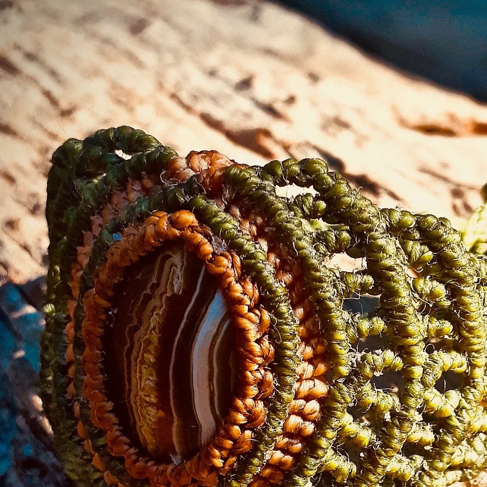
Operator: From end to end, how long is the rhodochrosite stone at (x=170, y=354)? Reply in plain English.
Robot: Around 2.8 centimeters, longest side.
